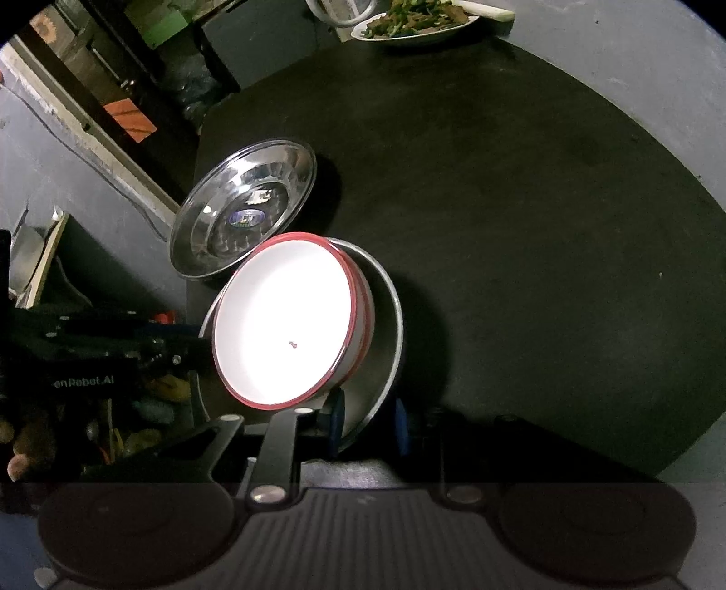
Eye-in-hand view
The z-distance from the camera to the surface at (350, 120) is 325 mm.
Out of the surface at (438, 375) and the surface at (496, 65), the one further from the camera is the surface at (496, 65).
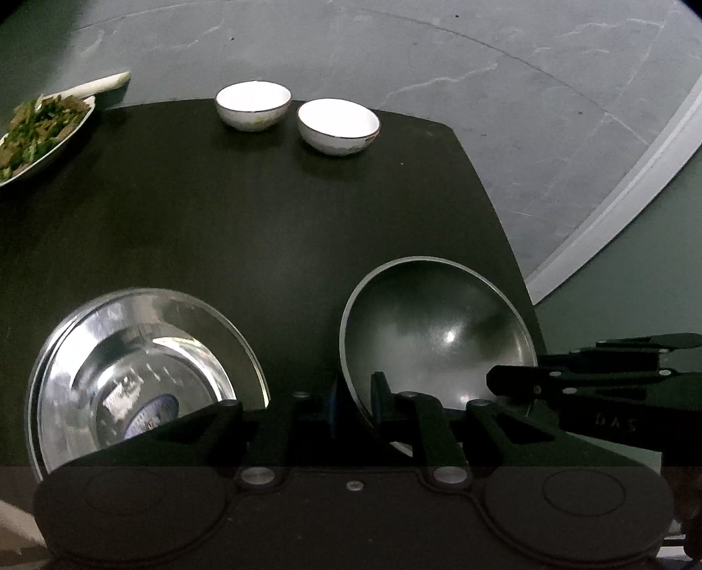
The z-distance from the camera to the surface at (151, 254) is 217 mm.
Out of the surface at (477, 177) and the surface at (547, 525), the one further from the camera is the surface at (477, 177).
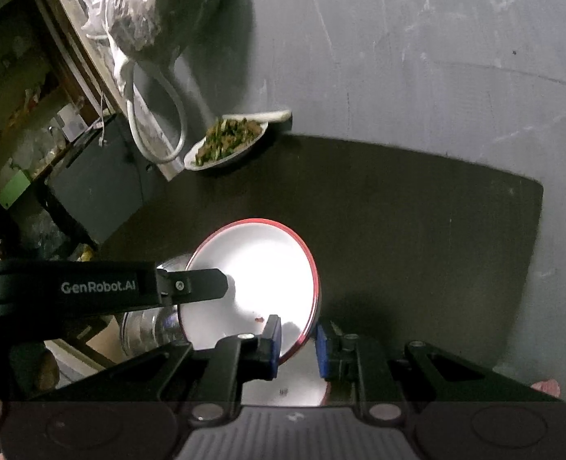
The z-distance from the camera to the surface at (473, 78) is 282 mm.
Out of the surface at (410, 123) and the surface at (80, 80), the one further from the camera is the surface at (80, 80).
